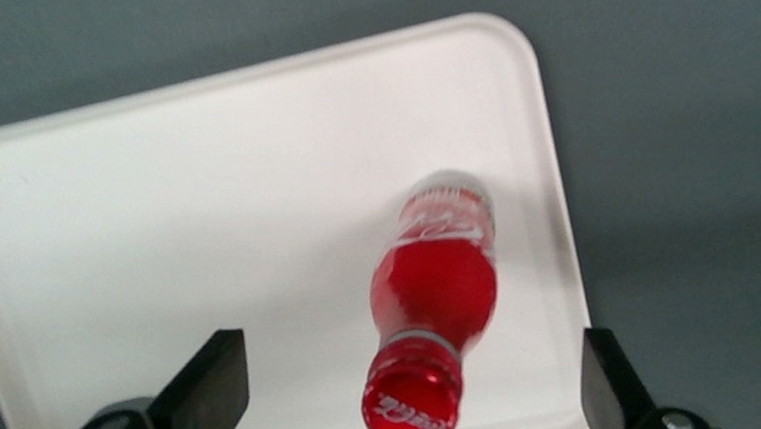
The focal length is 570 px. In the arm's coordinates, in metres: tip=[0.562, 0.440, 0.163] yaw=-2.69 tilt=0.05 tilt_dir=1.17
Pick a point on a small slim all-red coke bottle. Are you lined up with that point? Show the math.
Small slim all-red coke bottle: pixel (426, 343)
Where the gripper would land: (426, 250)
Gap right in the picture ≈ 0.003 m
Gap up in the picture ≈ -0.012 m
Picture right, in the arm's axes = (cos(yaw), sin(yaw)) = (cos(-2.69), sin(-2.69)) = (-0.900, -0.436)
Picture up, in the arm's axes = (-sin(yaw), cos(yaw)) = (0.436, -0.900)
Move = gap right × picture right + gap up × picture up = 0.003 × (-0.900, -0.436) + (-0.012) × (0.436, -0.900) = (-0.008, 0.009) m
Goal = tip + move = (0.562, 0.440) + (-0.008, 0.009) = (0.554, 0.449) m
Length of the move = √((-0.008)² + 0.009²) = 0.012 m
Lined up (within 0.02 m)? 0.012 < 0.02, so yes
